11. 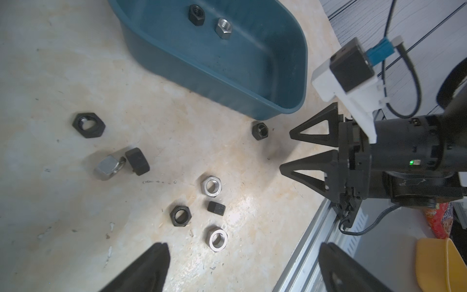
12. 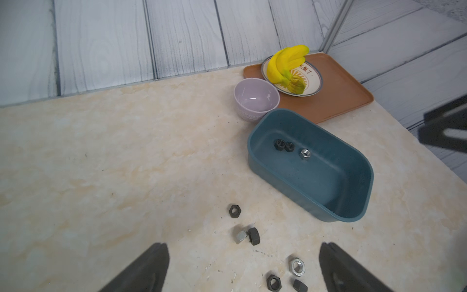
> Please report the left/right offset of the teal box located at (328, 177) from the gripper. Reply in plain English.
The left/right gap between the gripper fingers and the teal box located at (328, 177) measures 8.1 in right.
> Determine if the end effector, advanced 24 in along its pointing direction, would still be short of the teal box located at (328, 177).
no
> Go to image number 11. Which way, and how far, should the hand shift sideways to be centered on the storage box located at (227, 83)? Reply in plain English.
The left/right displacement of the storage box located at (227, 83) relative to the tool tip is 0.5 in left.
